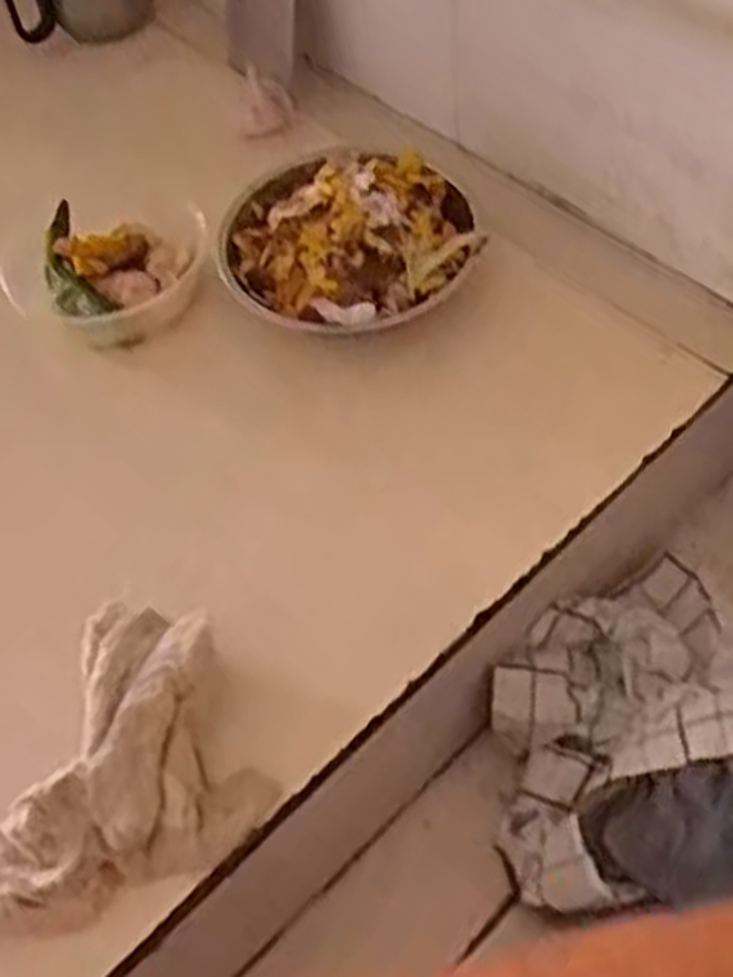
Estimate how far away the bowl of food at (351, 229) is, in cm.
86.3
